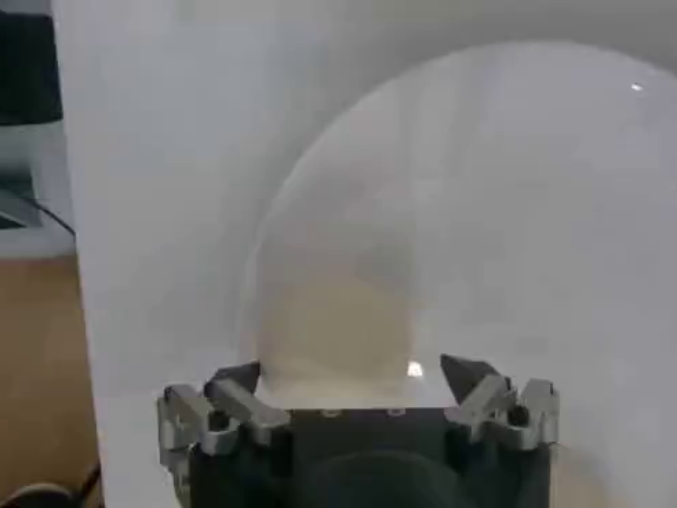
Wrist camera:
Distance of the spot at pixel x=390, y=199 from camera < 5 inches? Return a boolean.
False

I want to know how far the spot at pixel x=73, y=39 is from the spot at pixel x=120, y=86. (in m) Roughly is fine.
0.04 metres.

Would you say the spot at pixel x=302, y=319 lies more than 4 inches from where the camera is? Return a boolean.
True

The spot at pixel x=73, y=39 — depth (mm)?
250 millimetres.

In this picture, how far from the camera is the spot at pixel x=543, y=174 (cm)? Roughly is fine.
25 centimetres.

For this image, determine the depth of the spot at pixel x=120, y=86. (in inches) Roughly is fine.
10 inches.

